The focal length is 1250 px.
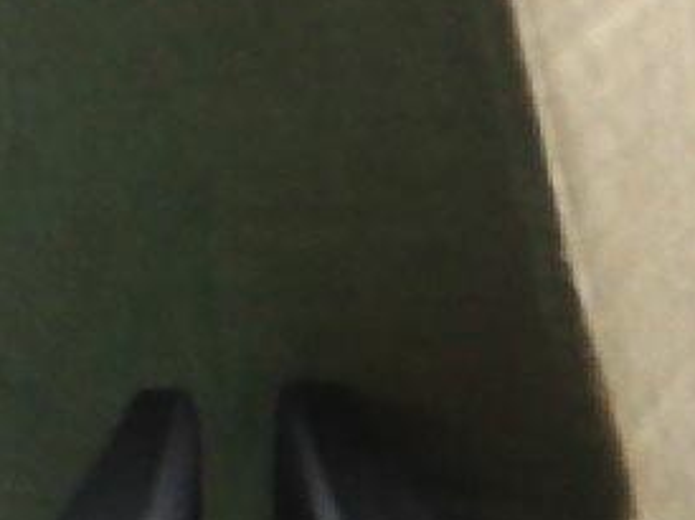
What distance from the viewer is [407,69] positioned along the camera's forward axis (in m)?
0.097

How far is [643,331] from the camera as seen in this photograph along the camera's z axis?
10.8cm

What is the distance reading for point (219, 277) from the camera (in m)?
0.116

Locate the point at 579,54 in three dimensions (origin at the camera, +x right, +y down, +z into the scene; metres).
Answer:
(0.018, -0.016, 0.099)

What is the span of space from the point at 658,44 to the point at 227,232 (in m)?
0.041

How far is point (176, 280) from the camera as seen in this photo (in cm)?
11.9

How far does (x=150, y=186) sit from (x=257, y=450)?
0.028m

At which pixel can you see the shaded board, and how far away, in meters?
[188, 57], 0.107 meters

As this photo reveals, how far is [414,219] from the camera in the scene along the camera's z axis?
0.102 meters

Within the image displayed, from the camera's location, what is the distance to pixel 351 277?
0.108 meters

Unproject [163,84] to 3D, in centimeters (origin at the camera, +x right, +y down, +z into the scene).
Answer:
(-1.6, -1.6, 11.0)

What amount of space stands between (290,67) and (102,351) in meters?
0.043

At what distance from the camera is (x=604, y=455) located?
0.341 feet

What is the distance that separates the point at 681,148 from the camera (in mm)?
115

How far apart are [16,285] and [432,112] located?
0.185 feet

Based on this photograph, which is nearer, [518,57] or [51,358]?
[518,57]
